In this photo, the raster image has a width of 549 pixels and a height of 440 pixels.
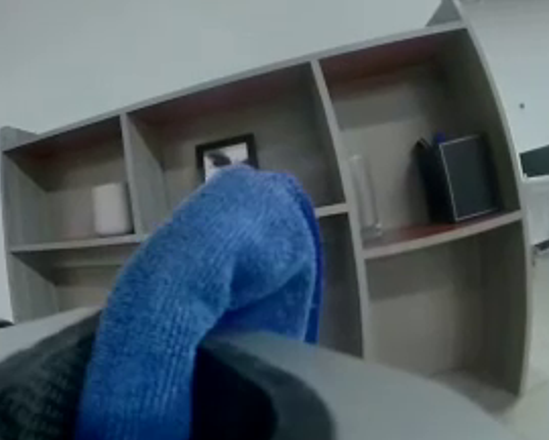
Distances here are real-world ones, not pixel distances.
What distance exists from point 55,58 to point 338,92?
72.8 centimetres

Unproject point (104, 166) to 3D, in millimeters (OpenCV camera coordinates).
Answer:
(-358, -111, 582)

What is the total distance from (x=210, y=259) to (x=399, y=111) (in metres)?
0.577

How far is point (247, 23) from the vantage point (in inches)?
23.14

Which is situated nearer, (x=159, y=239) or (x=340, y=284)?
(x=159, y=239)

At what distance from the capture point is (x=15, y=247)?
454 mm

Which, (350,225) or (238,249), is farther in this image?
(350,225)

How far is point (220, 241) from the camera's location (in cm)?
9.1

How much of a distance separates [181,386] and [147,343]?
19 mm

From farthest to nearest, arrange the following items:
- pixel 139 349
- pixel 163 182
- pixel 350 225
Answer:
pixel 163 182 > pixel 350 225 > pixel 139 349

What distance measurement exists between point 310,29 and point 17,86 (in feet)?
2.701

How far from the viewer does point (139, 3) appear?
0.590m

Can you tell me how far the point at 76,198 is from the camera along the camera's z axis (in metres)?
0.586

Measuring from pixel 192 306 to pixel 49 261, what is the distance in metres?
0.694

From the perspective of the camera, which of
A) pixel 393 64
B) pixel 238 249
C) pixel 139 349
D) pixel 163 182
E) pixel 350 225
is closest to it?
pixel 139 349

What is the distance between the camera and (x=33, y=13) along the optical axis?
0.599 meters

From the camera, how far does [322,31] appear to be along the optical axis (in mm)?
585

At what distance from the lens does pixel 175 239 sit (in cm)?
8.8

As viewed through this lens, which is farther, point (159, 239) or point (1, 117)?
point (1, 117)

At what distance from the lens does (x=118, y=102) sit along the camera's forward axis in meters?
0.609

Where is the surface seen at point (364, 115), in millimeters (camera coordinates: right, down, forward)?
(171, -181, 568)

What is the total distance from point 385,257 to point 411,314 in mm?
117

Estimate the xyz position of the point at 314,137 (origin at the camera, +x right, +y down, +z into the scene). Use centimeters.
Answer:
(7.5, -14.4, 56.6)
